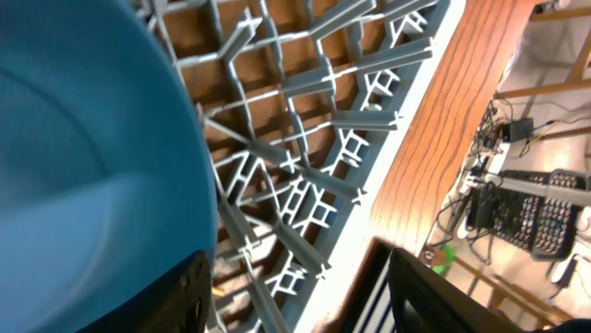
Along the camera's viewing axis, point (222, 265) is 256 millimetres out.
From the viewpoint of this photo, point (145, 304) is 61 millimetres away.
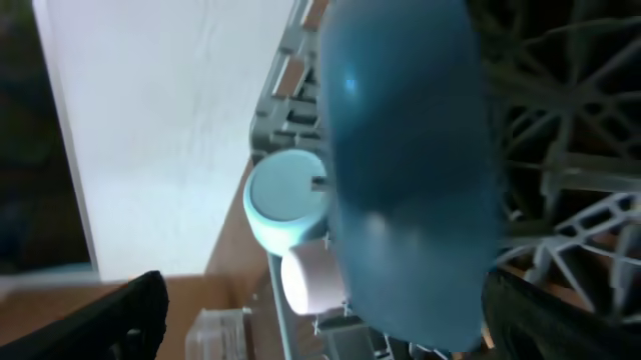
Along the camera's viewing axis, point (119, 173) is 721 millimetres out.
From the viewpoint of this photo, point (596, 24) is 168 millimetres away.
